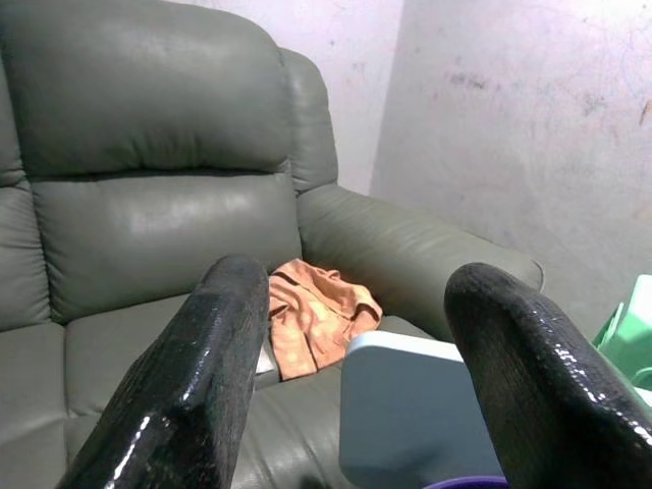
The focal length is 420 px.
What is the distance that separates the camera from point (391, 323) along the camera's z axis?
784 millimetres

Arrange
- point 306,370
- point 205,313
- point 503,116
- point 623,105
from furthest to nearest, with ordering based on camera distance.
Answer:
point 503,116 > point 623,105 > point 306,370 > point 205,313

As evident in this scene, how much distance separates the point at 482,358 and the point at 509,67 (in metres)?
1.215

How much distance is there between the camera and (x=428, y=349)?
1.356 ft

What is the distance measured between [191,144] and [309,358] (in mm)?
500

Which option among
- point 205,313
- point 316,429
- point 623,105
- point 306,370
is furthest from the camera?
point 623,105

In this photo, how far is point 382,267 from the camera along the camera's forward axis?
853 mm

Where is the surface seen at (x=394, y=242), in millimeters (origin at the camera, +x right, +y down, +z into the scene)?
(138, 2, 870)

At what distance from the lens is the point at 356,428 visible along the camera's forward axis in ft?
1.473

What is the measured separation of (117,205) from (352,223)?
49.1 centimetres

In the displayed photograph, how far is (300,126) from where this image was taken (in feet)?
3.400

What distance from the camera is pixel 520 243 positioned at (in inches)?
44.55

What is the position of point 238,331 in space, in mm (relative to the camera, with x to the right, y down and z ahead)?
(-16, 15, 71)

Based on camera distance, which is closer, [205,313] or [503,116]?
[205,313]

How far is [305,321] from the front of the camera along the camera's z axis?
0.775 meters

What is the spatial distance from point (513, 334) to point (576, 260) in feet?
3.636

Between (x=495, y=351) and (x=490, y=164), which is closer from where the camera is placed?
(x=495, y=351)

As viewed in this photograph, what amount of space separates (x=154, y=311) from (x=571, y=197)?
99.0 centimetres

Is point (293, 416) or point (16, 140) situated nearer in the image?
point (293, 416)

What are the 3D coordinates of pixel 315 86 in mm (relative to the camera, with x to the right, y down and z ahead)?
(-37, -413, 1092)

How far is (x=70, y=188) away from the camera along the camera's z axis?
2.630ft

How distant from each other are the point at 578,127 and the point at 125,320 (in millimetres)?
1084

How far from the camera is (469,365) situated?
0.093 metres
